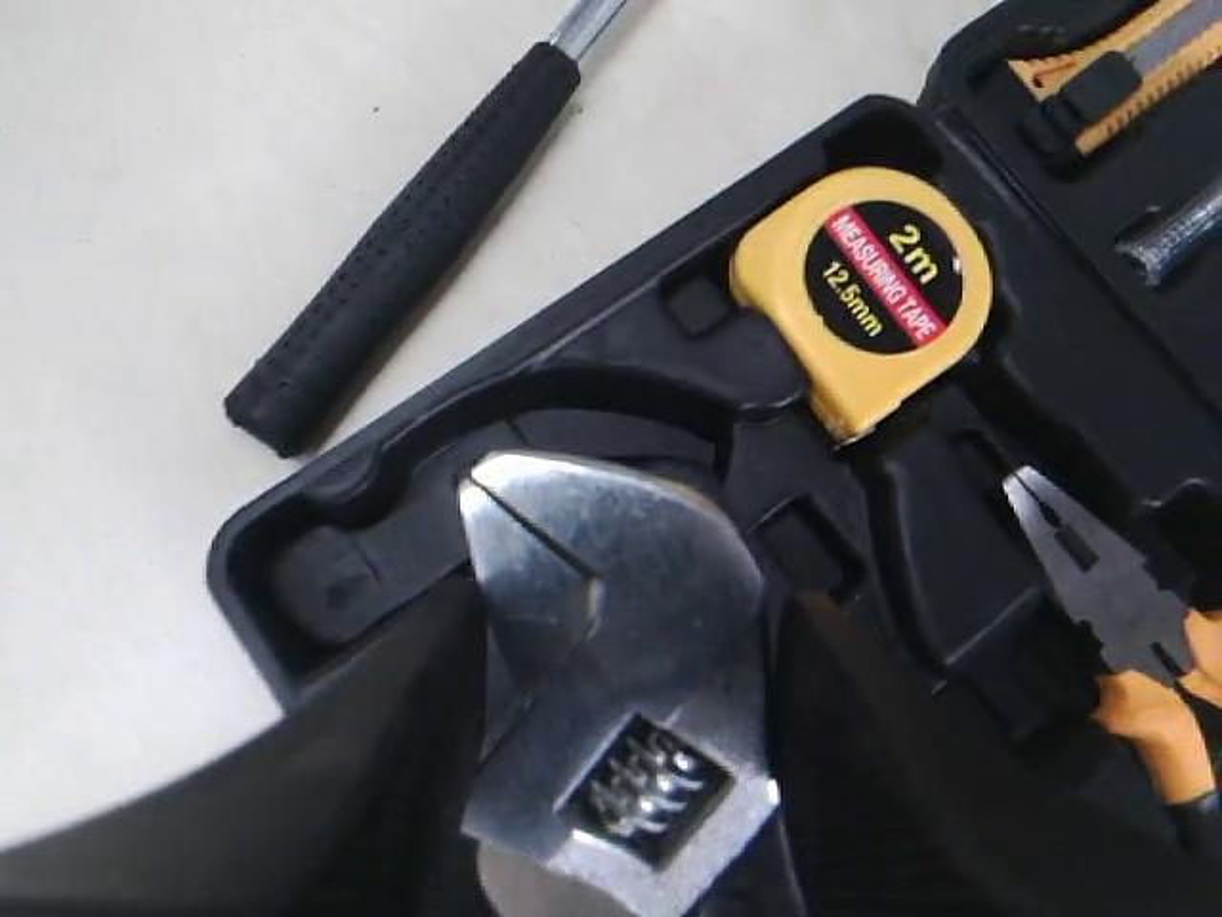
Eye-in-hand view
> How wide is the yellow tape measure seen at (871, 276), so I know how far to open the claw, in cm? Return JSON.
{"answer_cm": 5.9}
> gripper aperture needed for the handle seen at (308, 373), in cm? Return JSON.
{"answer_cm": 2.3}
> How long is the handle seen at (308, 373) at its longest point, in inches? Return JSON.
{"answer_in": 5.3}
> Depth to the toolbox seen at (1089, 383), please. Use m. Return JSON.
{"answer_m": 0.245}
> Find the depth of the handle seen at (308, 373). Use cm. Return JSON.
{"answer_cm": 23.8}
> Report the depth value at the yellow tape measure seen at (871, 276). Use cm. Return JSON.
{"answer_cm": 24.6}
